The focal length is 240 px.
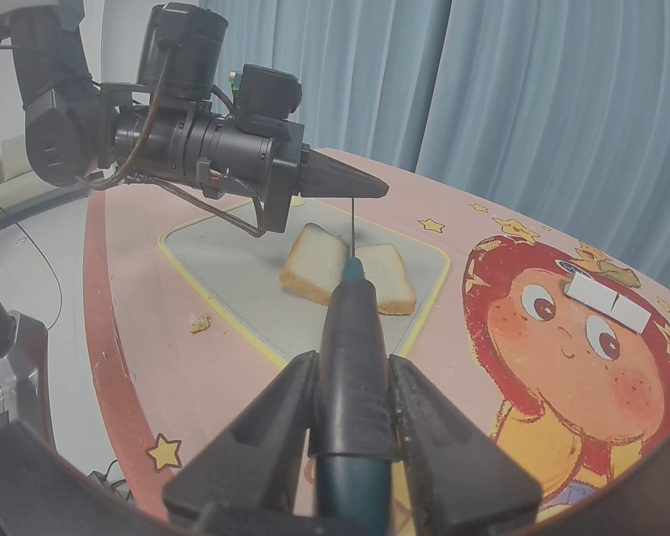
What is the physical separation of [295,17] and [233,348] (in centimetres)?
175.5

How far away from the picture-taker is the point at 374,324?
0.295 ft

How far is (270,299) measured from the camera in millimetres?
179

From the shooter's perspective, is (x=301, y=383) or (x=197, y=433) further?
(x=197, y=433)

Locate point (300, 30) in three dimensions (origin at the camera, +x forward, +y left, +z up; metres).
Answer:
(1.001, 0.233, 1.371)

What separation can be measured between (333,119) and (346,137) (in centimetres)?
15.7

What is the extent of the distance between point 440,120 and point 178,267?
3.205 feet

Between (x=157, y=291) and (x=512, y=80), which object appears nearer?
(x=157, y=291)

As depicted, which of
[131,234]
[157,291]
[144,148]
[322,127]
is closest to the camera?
[144,148]

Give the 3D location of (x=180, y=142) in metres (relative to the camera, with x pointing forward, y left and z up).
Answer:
(0.130, 0.103, 0.078)

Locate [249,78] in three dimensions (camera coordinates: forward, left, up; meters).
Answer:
(0.118, 0.056, 0.114)

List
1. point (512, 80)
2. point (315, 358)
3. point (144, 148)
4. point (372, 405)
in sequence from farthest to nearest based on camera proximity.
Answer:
point (512, 80) > point (144, 148) > point (315, 358) > point (372, 405)

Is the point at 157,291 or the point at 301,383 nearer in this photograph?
the point at 301,383

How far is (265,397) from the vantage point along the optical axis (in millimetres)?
69

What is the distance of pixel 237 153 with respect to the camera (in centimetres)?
14.0

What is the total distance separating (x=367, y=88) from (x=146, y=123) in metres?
1.18

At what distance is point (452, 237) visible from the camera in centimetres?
28.3

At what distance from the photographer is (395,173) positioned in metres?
0.49

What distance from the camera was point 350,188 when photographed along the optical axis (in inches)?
7.05

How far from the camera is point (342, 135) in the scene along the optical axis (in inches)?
45.61

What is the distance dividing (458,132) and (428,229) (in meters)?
0.77

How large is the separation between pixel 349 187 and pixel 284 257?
8.8 cm

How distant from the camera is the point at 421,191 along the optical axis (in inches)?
16.22
